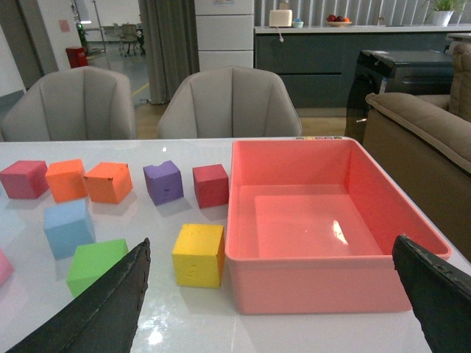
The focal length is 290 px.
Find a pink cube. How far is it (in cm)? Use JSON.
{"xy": [23, 179], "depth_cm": 58.3}
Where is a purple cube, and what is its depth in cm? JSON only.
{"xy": [164, 184], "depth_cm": 56.3}
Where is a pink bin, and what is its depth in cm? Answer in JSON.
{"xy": [318, 215], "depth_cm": 53.9}
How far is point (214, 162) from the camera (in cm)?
74.0
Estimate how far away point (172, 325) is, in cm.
35.9
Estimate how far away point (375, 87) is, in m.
1.86
